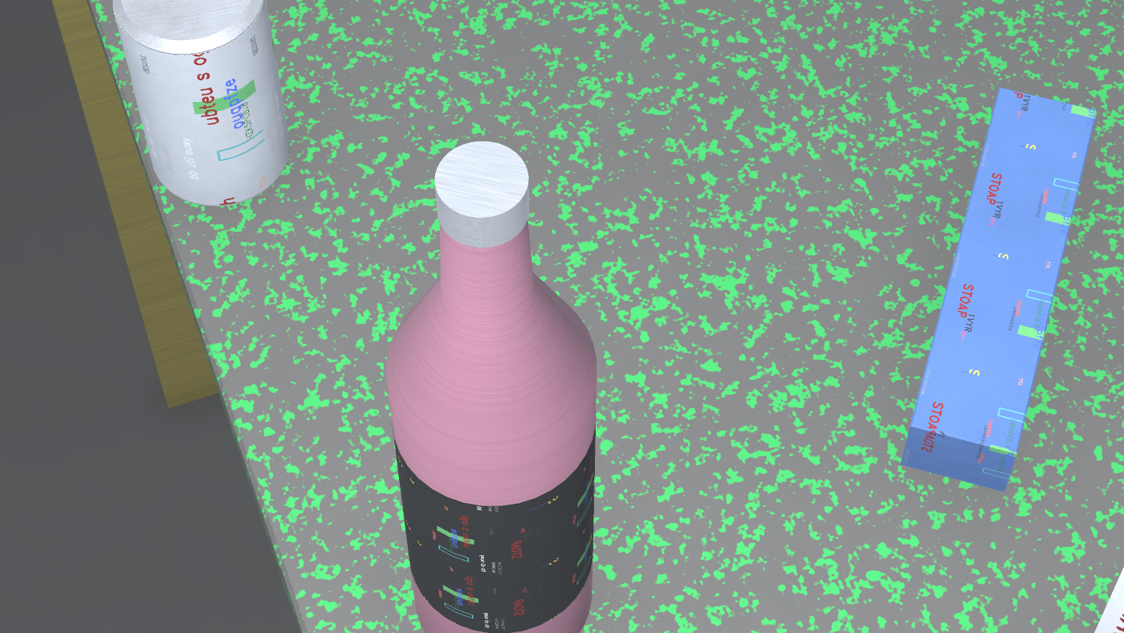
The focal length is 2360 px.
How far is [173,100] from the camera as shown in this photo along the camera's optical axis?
1.04 meters

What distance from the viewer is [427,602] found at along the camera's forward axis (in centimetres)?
96.1

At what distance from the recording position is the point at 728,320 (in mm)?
1079

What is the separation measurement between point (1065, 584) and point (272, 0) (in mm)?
484

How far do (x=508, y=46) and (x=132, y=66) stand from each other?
0.21 m

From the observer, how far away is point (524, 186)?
750 mm

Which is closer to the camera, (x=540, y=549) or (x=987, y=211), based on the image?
(x=540, y=549)

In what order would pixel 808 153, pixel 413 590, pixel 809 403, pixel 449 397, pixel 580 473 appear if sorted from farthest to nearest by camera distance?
pixel 808 153 > pixel 809 403 > pixel 413 590 > pixel 580 473 > pixel 449 397

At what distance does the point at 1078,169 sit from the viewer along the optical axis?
107.9cm

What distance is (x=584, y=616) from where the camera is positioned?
991mm

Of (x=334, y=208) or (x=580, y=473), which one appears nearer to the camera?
(x=580, y=473)

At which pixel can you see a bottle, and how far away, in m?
[494,419], 0.819 m

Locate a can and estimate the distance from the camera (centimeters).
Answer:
[206, 95], 103.7 centimeters

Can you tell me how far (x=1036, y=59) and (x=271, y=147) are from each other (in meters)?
0.38

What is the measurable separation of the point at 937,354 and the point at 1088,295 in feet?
0.34

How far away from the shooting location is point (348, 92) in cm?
114.9

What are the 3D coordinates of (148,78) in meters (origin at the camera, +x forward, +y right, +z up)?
(1.035, -0.181, 0.105)

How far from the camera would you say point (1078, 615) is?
999mm

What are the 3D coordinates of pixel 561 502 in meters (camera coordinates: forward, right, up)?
(0.876, 0.000, -0.069)
